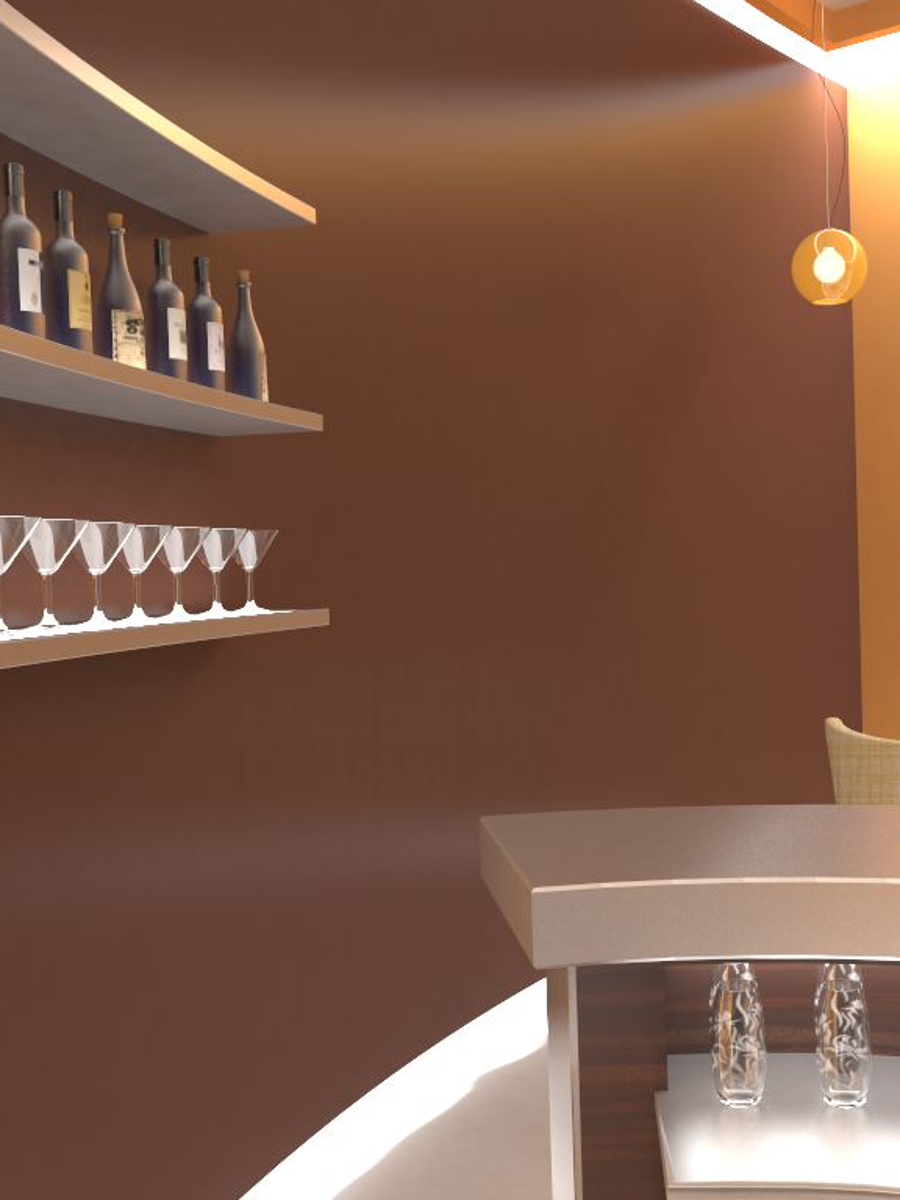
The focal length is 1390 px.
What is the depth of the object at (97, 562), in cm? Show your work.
Opposite edges: (112, 522), (85, 626)
Physical size ≈ 18.3 cm
Size in the image = √((112 - 85)² + (626 - 522)²) = 107 px
Distance = focal length × physical size / size in the image = 1390 × 18.3 / 107 = 237.7 cm
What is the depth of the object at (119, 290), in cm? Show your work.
Opposite edges: (119, 213), (119, 363)
Physical size ≈ 26.7 cm
Size in the image = 363 - 213 = 150 px
Distance = focal length × physical size / size in the image = 1390 × 26.7 / 150 = 247.4 cm
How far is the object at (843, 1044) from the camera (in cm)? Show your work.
Opposite edges: (841, 964), (844, 1107)
Physical size ≈ 17.4 cm
Size in the image = √((844 - 841)² + (1107 - 964)²) = 143 px
Distance = focal length × physical size / size in the image = 1390 × 17.4 / 143 = 169.1 cm
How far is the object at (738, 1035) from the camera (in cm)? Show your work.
Opposite edges: (732, 964), (743, 1107)
Physical size ≈ 17.7 cm
Size in the image = √((743 - 732)² + (1107 - 964)²) = 143 px
Distance = focal length × physical size / size in the image = 1390 × 17.7 / 143 = 172.0 cm
